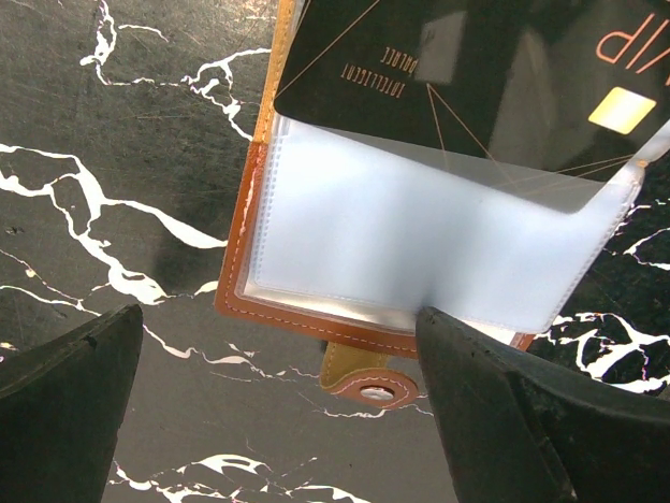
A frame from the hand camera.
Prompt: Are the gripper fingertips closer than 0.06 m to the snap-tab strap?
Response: Yes.

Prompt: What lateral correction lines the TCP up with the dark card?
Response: 0.062 m to the right.

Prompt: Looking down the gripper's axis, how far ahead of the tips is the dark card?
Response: 0.018 m.

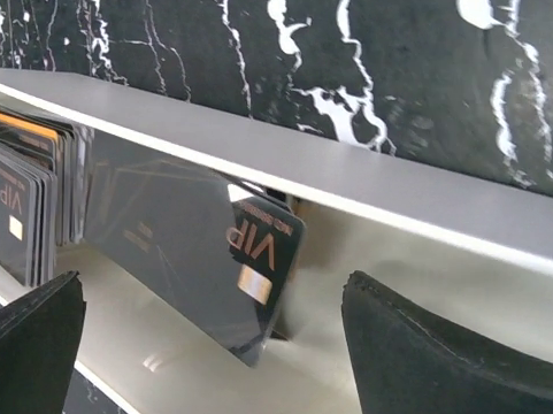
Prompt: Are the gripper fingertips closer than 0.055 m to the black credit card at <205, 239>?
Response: Yes.

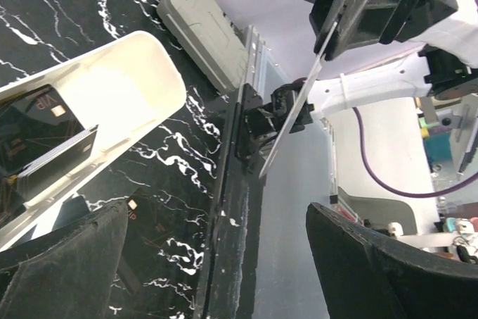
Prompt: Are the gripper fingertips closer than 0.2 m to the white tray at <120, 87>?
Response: No.

